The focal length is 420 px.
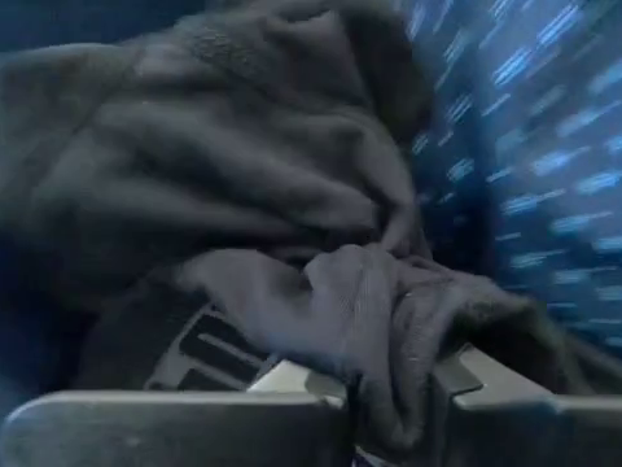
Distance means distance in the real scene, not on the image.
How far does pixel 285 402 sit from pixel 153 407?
0.036 ft

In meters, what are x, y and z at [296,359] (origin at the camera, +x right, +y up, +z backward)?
(-0.002, -0.021, -0.069)

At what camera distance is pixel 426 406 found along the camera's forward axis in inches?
2.64

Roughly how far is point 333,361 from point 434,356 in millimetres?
17

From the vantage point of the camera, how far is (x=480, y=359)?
0.07 m

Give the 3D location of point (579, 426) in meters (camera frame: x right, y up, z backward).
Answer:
(0.022, -0.016, -0.033)

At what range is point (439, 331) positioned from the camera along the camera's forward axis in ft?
0.24

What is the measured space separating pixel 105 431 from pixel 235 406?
0.038 ft

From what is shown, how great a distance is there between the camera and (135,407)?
1.39 inches

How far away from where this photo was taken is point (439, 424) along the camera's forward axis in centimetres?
6.2

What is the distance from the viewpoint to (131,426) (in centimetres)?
3.6

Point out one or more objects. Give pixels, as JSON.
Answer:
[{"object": "speckled garment", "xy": [588, 169]}, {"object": "black garment", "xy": [213, 169]}]

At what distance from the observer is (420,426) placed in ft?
0.22

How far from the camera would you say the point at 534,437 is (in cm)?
3.7

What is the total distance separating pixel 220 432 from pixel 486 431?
3.1 centimetres

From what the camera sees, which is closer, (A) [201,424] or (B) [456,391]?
(A) [201,424]
